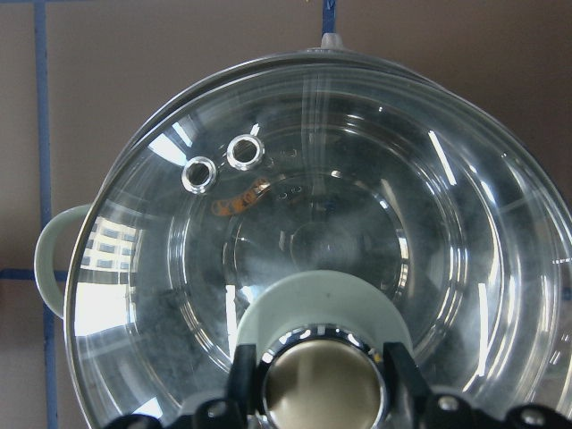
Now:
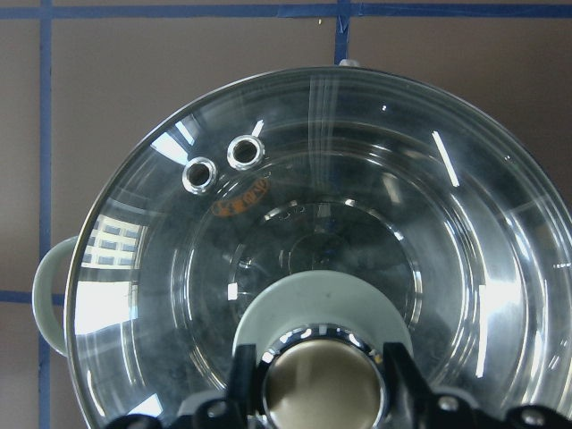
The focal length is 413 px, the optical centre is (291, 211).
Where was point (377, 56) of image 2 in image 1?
[365, 33]
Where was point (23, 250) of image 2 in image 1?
[25, 229]
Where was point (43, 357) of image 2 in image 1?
[48, 332]
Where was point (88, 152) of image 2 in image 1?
[85, 132]
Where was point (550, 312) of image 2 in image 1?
[523, 270]
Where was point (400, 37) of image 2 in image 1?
[387, 13]
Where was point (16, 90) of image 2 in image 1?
[13, 73]
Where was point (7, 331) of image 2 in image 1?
[12, 307]
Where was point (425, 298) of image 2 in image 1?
[408, 262]
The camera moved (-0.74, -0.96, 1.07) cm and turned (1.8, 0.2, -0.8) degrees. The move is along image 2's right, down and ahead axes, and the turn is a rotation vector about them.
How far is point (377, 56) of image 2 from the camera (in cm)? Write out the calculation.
Same point in image 1: (365, 33)
Lens distortion: small
Corrected for the turn = (365, 33) rotated by (-1.8, -0.2, 0.8) degrees = (365, 49)
Disparity in x = 365 - 377 = -12 px
Pixels from centre = 365 - 291 = 74 px
Depth = (focal length × move right - pixels from centre × move ahead) / disparity = (413 × (-0.74) - 74 × 1.07) / (-12) = (-305.62 - 79.18) / (-12) = -384.8 / (-12) = 32.1 cm
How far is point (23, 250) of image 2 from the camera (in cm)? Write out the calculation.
Same point in image 1: (25, 229)
Lens distortion: small
Corrected for the turn = (25, 229) rotated by (-1.8, -0.2, 0.8) degrees = (22, 238)
Disparity in y = 238 - 250 = -12 px
Pixels from centre = 238 - 211 = 27 px
Depth = (focal length × move down - pixels from centre × move ahead) / disparity = (413 × (-0.96) - 27 × 1.07) / (-12) = (-396.48 - 28.89) / (-12) = -425.37 / (-12) = 35.4 cm
